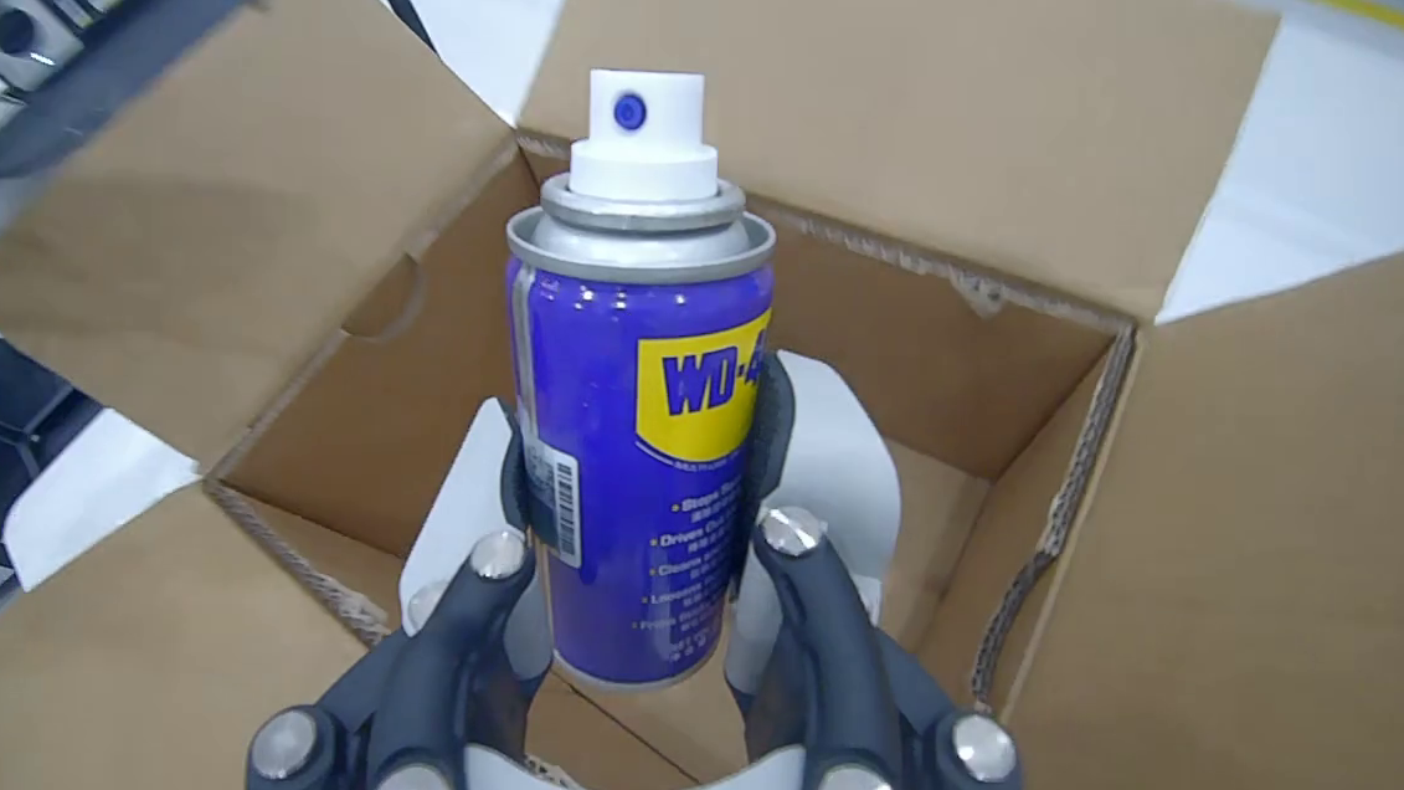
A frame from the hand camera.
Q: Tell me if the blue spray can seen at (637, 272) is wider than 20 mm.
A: yep
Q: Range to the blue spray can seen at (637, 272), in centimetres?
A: 8 cm
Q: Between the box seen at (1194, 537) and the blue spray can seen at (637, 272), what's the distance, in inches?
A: 5 in
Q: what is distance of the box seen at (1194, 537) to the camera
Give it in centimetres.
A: 12 cm
